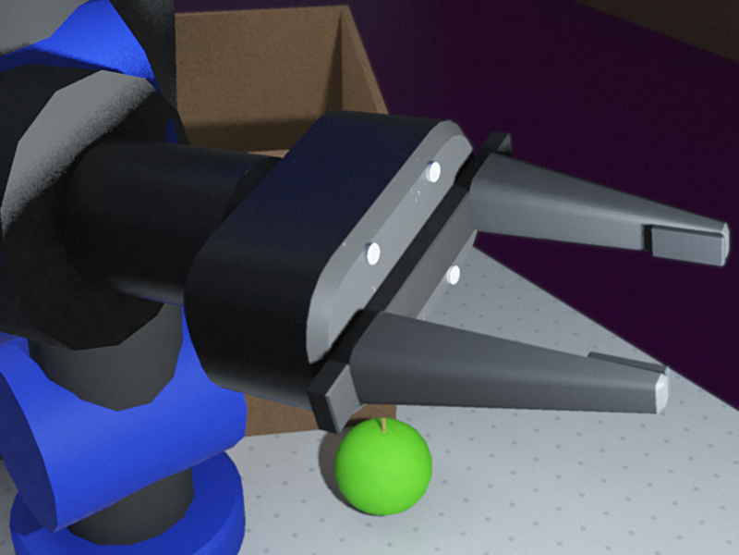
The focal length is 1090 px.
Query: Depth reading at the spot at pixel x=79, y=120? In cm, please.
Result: I'd say 30.8 cm.
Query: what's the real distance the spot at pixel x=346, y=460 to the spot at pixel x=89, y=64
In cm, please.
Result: Around 40.5 cm, point to point.
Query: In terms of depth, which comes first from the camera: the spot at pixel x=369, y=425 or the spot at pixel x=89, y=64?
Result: The spot at pixel x=89, y=64, by the look of it.
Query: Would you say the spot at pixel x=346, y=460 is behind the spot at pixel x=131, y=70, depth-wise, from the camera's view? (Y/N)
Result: Y.
